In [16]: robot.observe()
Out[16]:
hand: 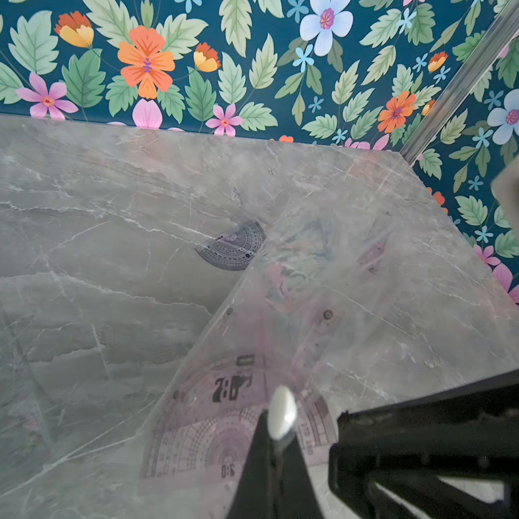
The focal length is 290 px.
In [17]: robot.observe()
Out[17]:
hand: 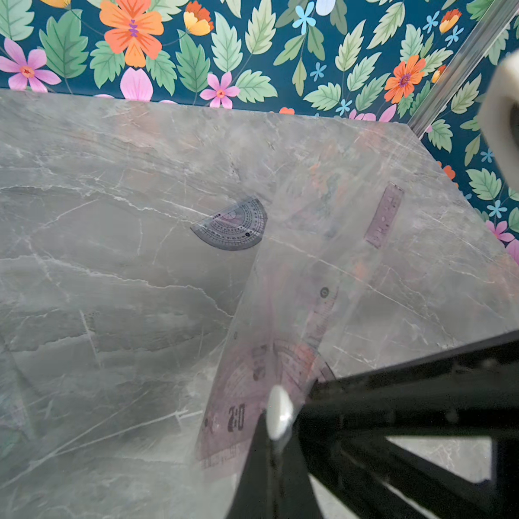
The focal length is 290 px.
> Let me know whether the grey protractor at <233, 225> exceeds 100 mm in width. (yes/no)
No.
